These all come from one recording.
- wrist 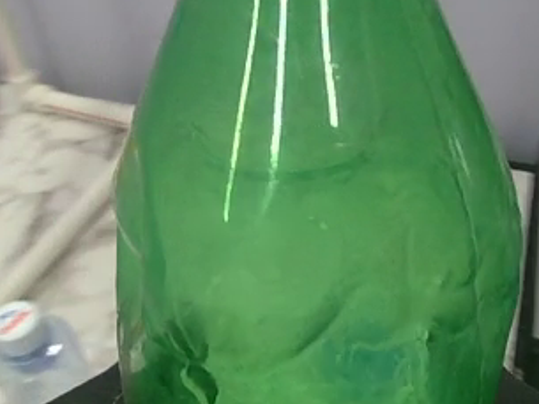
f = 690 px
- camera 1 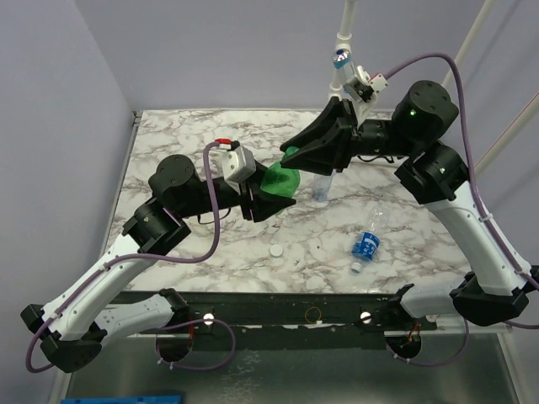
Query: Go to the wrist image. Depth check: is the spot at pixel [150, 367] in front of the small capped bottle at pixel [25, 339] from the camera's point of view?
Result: Yes
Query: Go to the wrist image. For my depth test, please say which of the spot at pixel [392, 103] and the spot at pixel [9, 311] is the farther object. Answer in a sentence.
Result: For the spot at pixel [392, 103] versus the spot at pixel [9, 311], the deeper object is the spot at pixel [9, 311].
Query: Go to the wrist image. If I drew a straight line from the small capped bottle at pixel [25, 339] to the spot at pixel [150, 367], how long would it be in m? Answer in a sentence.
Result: In the real scene, the small capped bottle at pixel [25, 339] and the spot at pixel [150, 367] are separated by 0.387 m, point to point.
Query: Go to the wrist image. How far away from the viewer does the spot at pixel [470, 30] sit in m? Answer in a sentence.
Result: The spot at pixel [470, 30] appears at a camera distance of 0.747 m.
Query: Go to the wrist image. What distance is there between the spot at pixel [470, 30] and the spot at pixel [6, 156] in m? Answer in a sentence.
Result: The spot at pixel [6, 156] lies at a distance from the spot at pixel [470, 30] of about 0.552 m.
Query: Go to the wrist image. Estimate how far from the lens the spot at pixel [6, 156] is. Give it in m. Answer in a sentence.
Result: In camera coordinates, the spot at pixel [6, 156] has a depth of 0.852 m.
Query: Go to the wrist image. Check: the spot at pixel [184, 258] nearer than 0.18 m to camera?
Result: Yes
